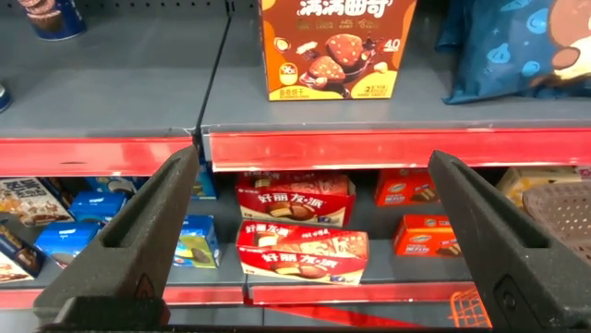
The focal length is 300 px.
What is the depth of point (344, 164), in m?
0.31
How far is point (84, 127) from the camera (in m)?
0.30
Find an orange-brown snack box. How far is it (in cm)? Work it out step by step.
Position in the image: (337, 46)
Opposite edges: (263, 50), (403, 50)
Size in the image = 403 − 263 = 140 px
True size ≈ 13.4 cm
Distance = focal length × true size / size in the image = 300 × 13.4 / 140 = 28.7 cm
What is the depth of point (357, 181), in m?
0.76
